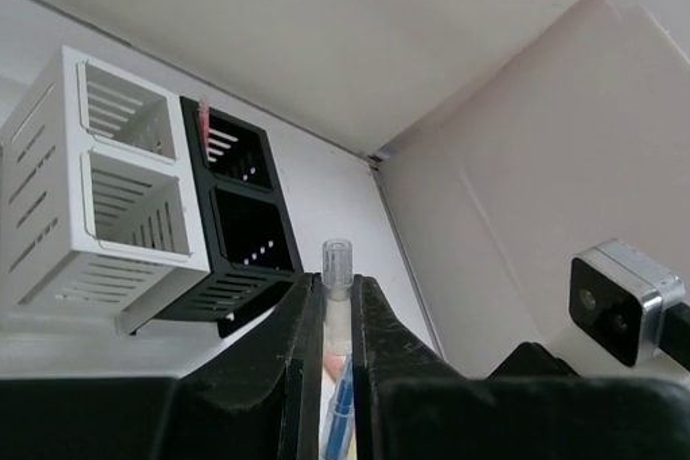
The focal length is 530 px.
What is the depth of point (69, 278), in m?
0.36
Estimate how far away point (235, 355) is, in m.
0.09
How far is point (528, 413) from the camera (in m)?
0.03
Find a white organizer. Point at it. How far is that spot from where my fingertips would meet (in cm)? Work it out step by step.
Where the fingertips would meet: at (340, 285), depth ≈ 14.9 cm
White organizer: at (68, 239), depth ≈ 33.6 cm
Ahead = object depth - fingertip depth = 33.6 - 14.9 = 18.7 cm
Right of the fingertips ≈ -18.2 cm
Down from the fingertips ≈ -0.9 cm
Total distance = √(ahead² + right² + down²) = √(18.7² + (-18.2)² + (-0.9)²) = 26.1 cm
